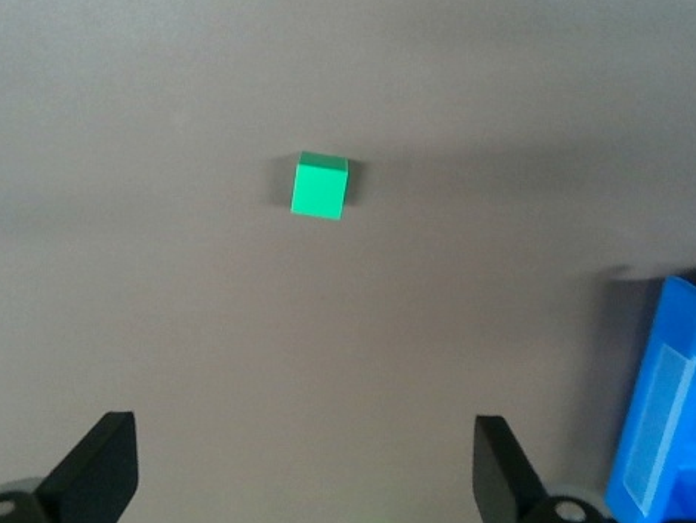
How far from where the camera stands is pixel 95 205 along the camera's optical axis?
42.0cm

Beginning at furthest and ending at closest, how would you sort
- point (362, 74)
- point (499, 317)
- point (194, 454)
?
point (194, 454) > point (499, 317) > point (362, 74)

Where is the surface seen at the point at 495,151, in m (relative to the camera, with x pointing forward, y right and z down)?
(0.410, 0.106, -0.079)

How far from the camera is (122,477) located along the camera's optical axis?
0.145m

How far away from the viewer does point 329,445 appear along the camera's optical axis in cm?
52.0

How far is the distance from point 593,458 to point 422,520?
0.558 ft

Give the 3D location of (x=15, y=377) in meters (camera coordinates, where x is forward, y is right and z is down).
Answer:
(0.483, -0.280, 0.097)

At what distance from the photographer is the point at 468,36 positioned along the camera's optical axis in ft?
1.240

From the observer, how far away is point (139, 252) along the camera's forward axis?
437 millimetres

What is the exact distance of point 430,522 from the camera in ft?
1.855

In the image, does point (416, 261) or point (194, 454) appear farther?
point (194, 454)

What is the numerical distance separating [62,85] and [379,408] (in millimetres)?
353

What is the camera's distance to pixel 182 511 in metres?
0.553

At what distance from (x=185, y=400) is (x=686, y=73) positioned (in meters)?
0.460

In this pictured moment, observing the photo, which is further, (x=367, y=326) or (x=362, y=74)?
(x=367, y=326)

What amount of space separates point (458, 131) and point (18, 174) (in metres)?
0.318

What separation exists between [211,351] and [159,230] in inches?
4.40

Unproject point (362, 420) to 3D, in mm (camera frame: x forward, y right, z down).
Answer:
(508, 12, 138)

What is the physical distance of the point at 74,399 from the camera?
493 millimetres

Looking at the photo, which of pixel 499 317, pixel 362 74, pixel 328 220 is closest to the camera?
pixel 362 74

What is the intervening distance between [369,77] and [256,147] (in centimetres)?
9.3

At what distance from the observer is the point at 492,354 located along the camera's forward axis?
18.91 inches

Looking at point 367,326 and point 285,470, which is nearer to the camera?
point 367,326
